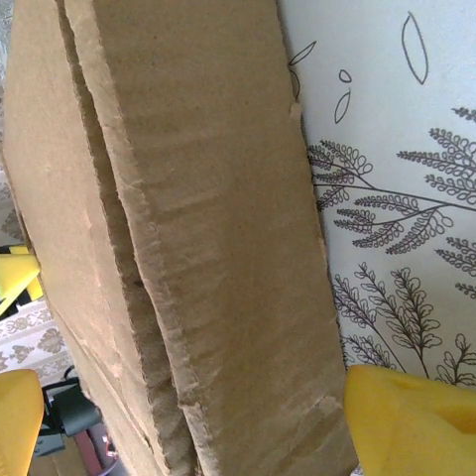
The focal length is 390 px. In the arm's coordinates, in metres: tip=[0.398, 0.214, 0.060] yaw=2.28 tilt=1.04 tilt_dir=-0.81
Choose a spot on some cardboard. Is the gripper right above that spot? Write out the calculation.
Cardboard: pixel (158, 168)
Where the gripper would land: (193, 385)
Offset right in the image ≈ -0.012 m
Offset up in the image ≈ 0.050 m
Image right, in the arm's axes = (cos(yaw), sin(yaw)) = (cos(2.28), sin(2.28)) = (-0.651, 0.759)
Image up, in the arm's axes = (-sin(yaw), cos(yaw)) = (-0.759, -0.651)
Move = offset right × image right + offset up × image up = -0.012 × (-0.651, 0.759) + 0.050 × (-0.759, -0.651) = (-0.030, -0.042) m
Target = tip + move = (0.398, 0.214) + (-0.030, -0.042) = (0.368, 0.172) m
Length of the move = √((-0.030)² + (-0.042)²) = 0.052 m
Lined up (within 0.02 m)? 0.052 ≥ 0.02, so no
